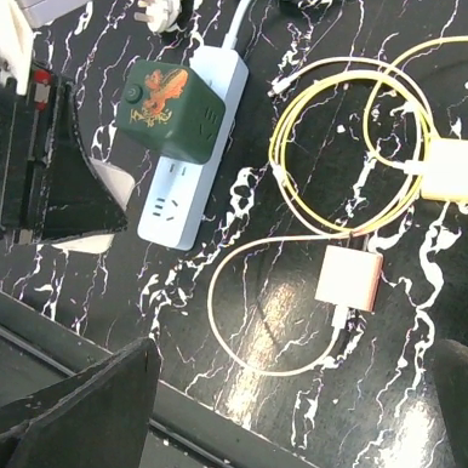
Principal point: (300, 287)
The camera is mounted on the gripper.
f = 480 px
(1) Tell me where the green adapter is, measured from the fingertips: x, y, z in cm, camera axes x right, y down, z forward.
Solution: -9.1, -14.5, 18.8
